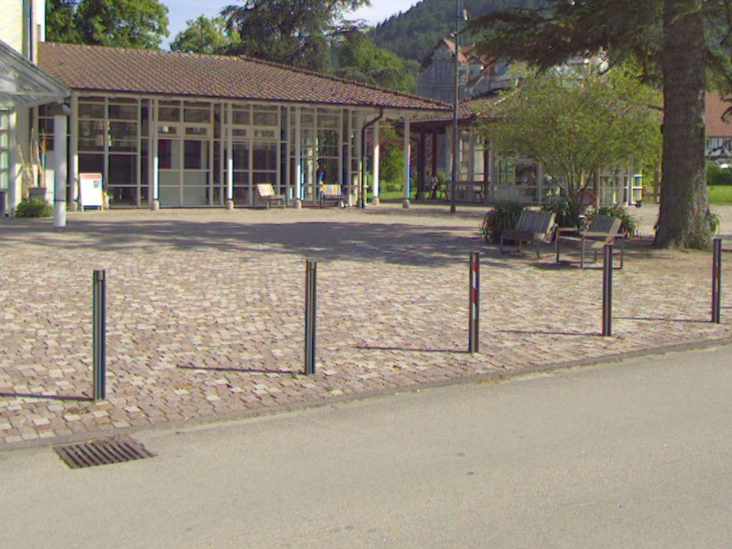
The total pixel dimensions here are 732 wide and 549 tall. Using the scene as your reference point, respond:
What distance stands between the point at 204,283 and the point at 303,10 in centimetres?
3674

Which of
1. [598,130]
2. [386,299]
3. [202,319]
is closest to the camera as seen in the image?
[202,319]

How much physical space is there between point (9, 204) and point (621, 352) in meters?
16.5

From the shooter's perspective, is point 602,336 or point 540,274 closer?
point 602,336

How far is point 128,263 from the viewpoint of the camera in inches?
467

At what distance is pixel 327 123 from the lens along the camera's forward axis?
1197 inches

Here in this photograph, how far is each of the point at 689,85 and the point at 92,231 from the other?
1145 cm

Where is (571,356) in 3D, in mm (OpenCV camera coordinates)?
(1767, 665, 7869)

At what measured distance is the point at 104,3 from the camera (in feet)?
172

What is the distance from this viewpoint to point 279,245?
14664 mm

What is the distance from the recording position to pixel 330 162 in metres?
30.5

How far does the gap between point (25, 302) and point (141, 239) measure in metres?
6.00

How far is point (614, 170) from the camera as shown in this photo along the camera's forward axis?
35.3m

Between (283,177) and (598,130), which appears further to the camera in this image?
(283,177)

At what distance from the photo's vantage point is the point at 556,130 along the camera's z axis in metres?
28.6

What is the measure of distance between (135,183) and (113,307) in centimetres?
1740

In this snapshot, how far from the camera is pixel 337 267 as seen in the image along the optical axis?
40.5 feet

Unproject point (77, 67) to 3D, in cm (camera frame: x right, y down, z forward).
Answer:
(-827, -568, 2373)

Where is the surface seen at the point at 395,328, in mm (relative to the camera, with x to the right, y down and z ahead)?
(270, 491, 8612)

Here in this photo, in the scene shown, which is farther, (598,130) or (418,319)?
(598,130)

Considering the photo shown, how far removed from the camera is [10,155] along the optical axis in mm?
22612

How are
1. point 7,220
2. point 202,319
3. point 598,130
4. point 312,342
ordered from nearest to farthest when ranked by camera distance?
point 312,342 → point 202,319 → point 7,220 → point 598,130

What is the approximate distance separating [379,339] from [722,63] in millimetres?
15089
